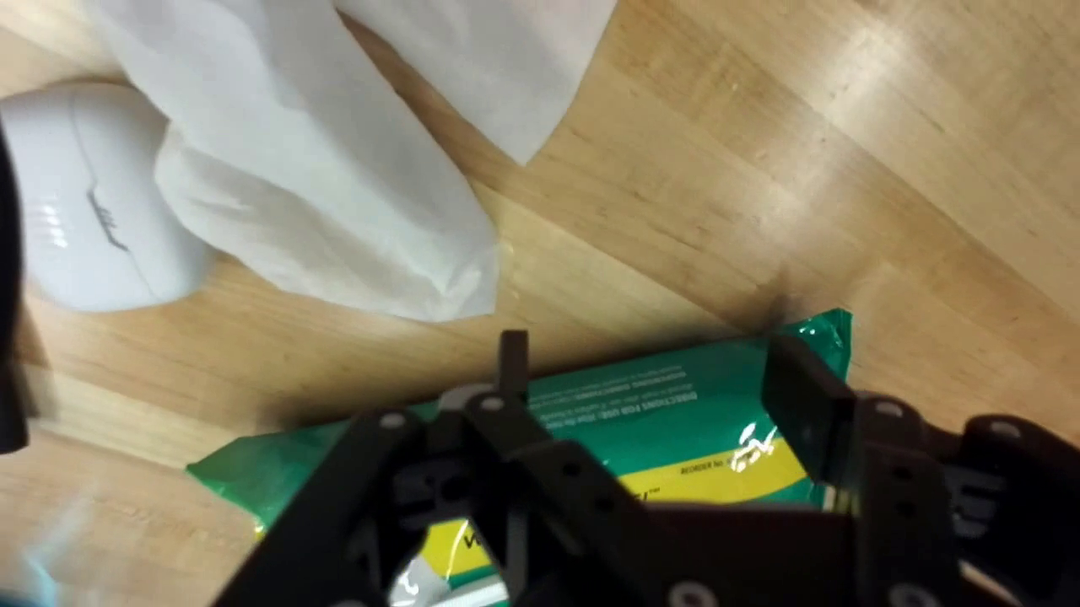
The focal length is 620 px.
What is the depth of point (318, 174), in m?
0.165
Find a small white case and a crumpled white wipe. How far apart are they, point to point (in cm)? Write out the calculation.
Small white case: at (100, 203), depth ≈ 16.0 cm
Crumpled white wipe: at (338, 177), depth ≈ 16.8 cm
Difference in the image plane ≈ 6.0 cm
Depth difference = 16.8 - 16.0 = 0.8 cm
Total distance = √(difference in the image plane² + depth difference²) = √(6.0² + 0.8²) = 6.1 cm
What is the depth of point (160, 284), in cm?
17.5
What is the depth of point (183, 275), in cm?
17.8
